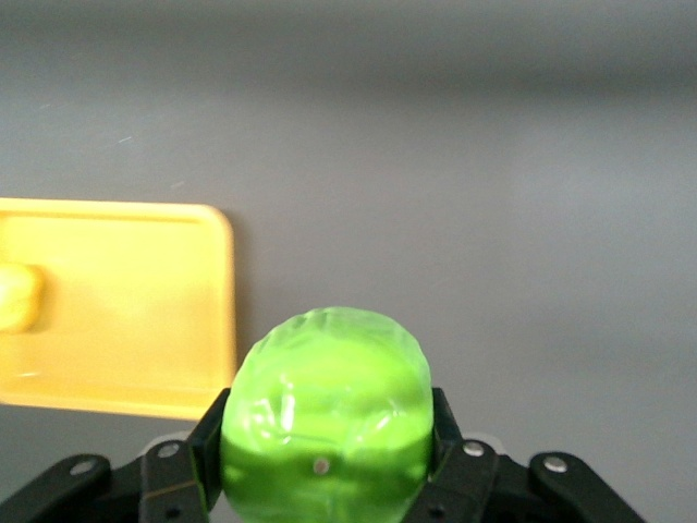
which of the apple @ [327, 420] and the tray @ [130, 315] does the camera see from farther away The farther one is the tray.
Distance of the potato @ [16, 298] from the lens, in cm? The potato @ [16, 298] sits about 49.1 centimetres away.
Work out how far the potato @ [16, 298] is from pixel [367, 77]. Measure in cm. Around 48.0 centimetres, point to point.
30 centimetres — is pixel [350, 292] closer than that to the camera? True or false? false
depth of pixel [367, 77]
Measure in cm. The camera is 46.2 centimetres from pixel [367, 77].
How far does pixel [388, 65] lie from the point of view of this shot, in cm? It's 45.9 centimetres away.
